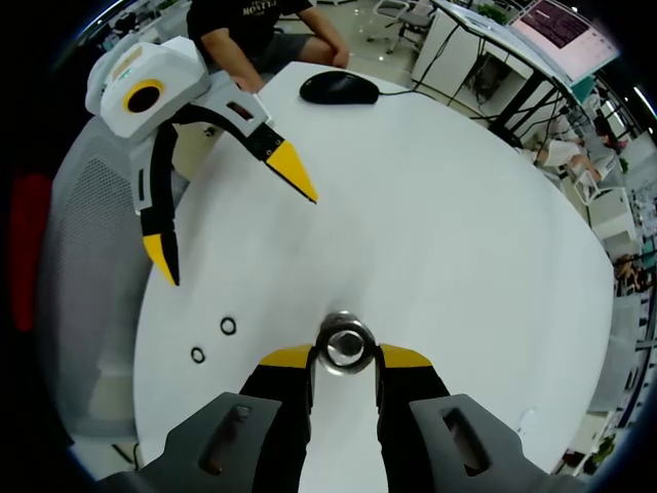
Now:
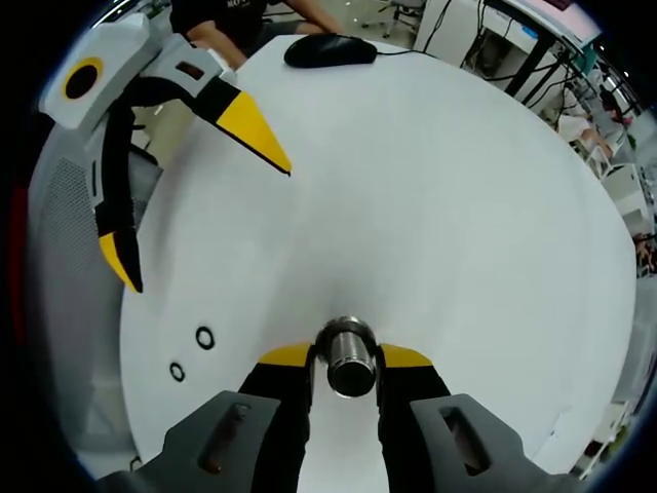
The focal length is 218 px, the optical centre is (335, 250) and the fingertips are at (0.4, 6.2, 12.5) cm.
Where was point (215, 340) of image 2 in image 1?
[237, 328]
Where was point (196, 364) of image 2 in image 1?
[217, 348]
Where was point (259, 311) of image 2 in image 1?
[275, 306]
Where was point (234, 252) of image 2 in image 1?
[257, 257]
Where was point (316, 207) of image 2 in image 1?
[326, 225]
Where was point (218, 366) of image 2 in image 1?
[237, 349]
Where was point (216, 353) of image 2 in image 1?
[236, 339]
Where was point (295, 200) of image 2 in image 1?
[309, 217]
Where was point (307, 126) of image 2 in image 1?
[319, 160]
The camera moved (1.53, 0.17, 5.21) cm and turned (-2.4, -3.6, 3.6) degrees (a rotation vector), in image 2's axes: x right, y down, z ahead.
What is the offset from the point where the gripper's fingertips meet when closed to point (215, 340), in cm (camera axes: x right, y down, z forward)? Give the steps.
Same point in image 1: (237, 328)
Lens distortion: too large to triangulate
Estimated depth ≈ 13.7 cm
Right of the camera ≈ -9.2 cm
Down from the camera ≈ 6.8 cm
From the fingertips = (right, down, depth) − fingertips = (-9.2, 6.8, 13.7) − (0.4, 6.2, 12.5) = (-9.6, 0.6, 1.2) cm
Between the fingers? no
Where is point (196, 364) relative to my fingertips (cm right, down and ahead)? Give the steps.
Same point in image 1: (217, 348)
Lens distortion: too large to triangulate
Estimated depth ≈ 13.3 cm
Right of the camera ≈ -11.3 cm
Down from the camera ≈ 9.3 cm
From the fingertips = (right, down, depth) − fingertips = (-11.3, 9.3, 13.3) − (0.4, 6.2, 12.5) = (-11.7, 3.1, 0.8) cm
Between the fingers? no
